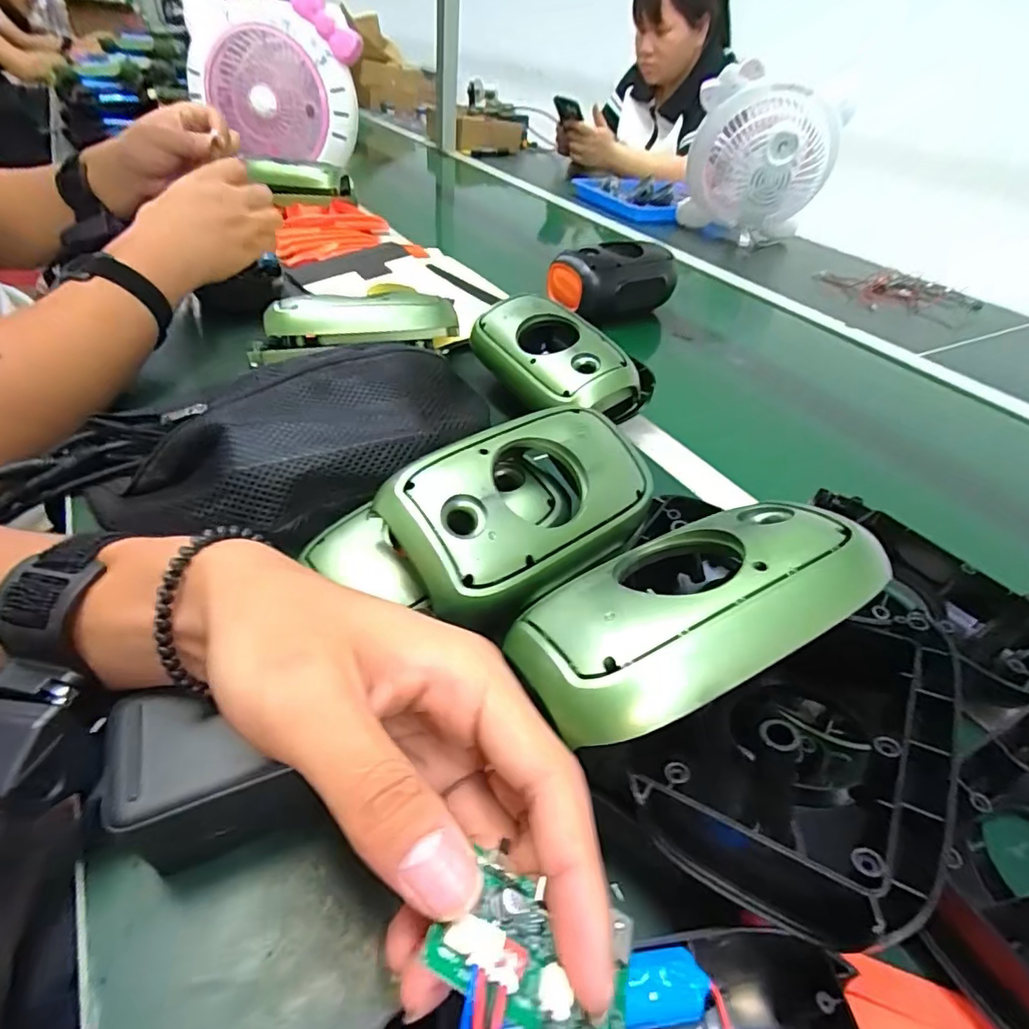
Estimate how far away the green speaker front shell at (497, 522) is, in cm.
29.2
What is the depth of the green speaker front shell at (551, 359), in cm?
45.9
